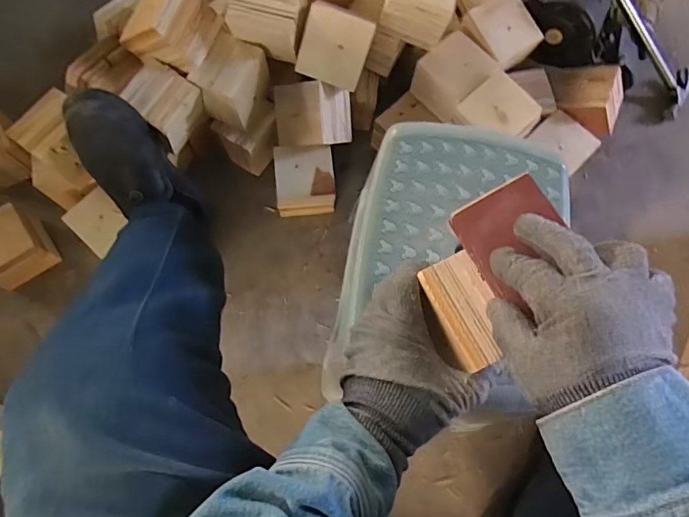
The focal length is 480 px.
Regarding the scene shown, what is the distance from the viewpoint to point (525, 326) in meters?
0.339

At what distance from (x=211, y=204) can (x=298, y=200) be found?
15.5 cm

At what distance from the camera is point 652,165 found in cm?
87.0

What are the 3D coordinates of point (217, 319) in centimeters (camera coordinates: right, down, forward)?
(-15.6, 7.5, 59.3)

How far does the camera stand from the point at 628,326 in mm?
290

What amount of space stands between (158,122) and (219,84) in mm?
103

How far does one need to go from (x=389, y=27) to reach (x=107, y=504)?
27.55 inches

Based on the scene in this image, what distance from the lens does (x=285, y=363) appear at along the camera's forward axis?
774 mm

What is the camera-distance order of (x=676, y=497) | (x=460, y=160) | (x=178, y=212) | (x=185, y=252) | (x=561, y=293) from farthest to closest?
(x=178, y=212)
(x=185, y=252)
(x=460, y=160)
(x=561, y=293)
(x=676, y=497)

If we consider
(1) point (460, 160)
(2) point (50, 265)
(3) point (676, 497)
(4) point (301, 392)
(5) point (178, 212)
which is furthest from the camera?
(2) point (50, 265)

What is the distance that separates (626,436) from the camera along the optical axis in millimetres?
272

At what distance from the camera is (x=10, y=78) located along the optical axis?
3.850ft

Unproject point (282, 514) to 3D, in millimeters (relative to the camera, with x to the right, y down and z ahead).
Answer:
(-38, 158, 299)

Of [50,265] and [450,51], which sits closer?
[450,51]

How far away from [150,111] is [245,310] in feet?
1.096

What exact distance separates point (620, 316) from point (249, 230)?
25.76 inches

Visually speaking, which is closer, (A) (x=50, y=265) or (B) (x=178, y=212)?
(B) (x=178, y=212)

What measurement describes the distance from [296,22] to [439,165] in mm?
331

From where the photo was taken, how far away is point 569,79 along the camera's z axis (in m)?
0.830

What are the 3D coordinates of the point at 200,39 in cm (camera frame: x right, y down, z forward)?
(-21.1, -32.1, 70.8)

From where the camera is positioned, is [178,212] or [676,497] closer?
[676,497]

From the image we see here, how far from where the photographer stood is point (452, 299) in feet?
1.318

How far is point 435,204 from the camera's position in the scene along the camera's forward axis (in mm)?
529
